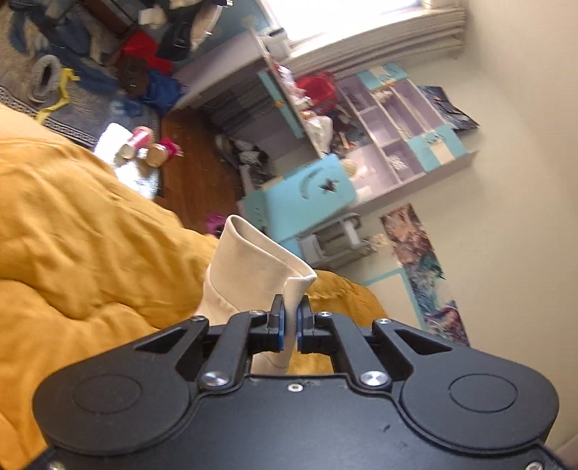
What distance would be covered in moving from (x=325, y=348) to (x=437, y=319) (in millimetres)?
1978

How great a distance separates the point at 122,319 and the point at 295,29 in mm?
2267

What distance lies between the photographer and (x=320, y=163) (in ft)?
3.93

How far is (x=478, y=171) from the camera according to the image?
179.1 cm

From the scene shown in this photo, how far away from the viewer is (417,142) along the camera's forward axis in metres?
1.75

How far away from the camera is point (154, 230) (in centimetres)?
26.5

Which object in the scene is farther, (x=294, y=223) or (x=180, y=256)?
(x=294, y=223)

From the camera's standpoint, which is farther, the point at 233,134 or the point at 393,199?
the point at 233,134

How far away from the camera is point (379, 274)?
1894mm

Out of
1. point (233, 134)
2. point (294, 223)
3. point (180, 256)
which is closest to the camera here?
point (180, 256)

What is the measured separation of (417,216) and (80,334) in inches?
82.96

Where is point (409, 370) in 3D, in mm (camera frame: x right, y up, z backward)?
(31, -38, -63)

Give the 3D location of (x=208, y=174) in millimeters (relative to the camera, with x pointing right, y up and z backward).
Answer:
(-589, 409, -1727)

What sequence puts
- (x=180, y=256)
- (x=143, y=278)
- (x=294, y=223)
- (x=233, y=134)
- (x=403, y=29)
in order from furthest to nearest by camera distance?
(x=233, y=134) > (x=403, y=29) > (x=294, y=223) > (x=180, y=256) > (x=143, y=278)

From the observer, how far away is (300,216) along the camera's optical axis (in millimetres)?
1089

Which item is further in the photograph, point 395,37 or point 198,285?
point 395,37

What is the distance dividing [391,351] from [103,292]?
0.21 meters

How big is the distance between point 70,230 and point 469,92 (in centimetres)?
288.6

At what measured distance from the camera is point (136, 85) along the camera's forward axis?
1.10 m

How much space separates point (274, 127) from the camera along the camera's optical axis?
242.4 centimetres

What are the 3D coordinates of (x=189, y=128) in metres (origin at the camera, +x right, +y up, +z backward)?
(-0.752, 0.745, -1.686)

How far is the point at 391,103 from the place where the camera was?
1991mm

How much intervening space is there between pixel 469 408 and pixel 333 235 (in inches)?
67.61
